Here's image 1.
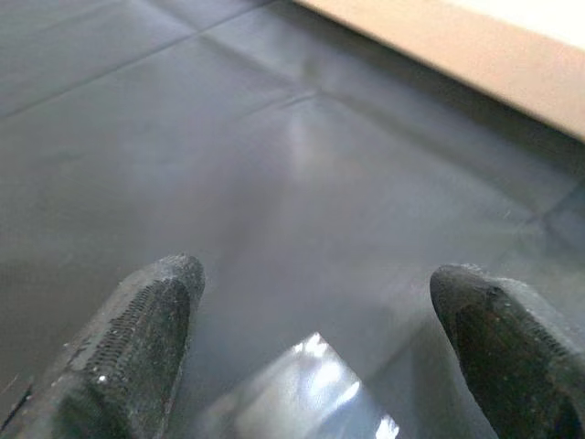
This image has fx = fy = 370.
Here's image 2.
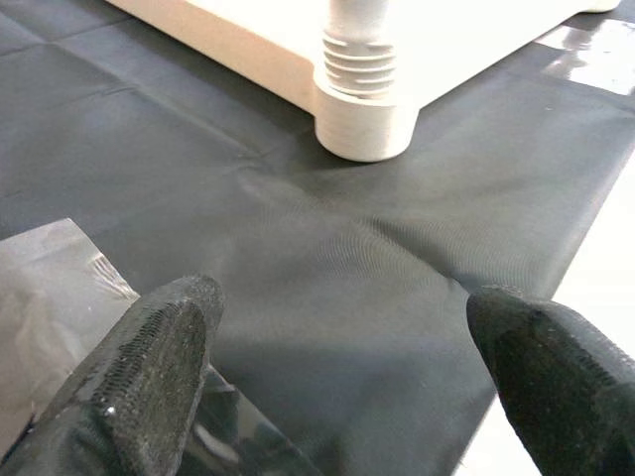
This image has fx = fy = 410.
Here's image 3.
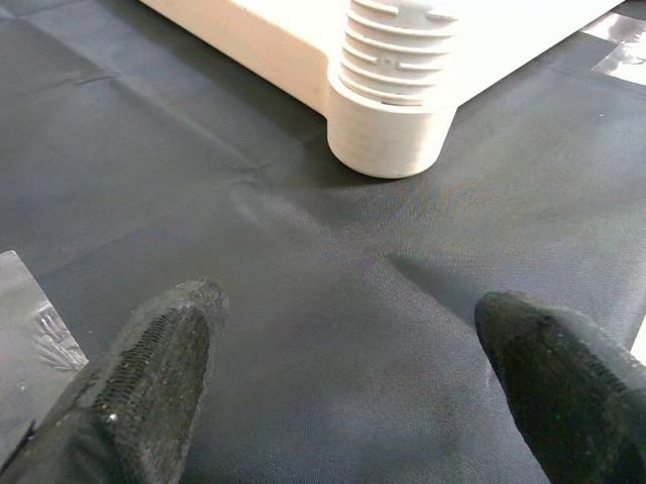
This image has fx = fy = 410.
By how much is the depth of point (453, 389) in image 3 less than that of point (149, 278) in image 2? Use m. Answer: 0.038 meters
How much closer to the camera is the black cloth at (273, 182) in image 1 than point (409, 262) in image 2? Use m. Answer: 0.026 meters
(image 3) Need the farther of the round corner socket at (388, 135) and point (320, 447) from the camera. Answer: the round corner socket at (388, 135)
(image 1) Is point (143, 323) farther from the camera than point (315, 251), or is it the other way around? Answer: point (315, 251)
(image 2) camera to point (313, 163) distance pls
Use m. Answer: about 0.225 meters
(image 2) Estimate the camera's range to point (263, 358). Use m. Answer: about 0.142 meters
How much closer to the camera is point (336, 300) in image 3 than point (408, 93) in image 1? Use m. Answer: 0.038 meters
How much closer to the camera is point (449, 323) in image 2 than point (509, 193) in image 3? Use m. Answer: 0.034 meters
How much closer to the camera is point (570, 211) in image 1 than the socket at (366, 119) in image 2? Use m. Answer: 0.062 meters
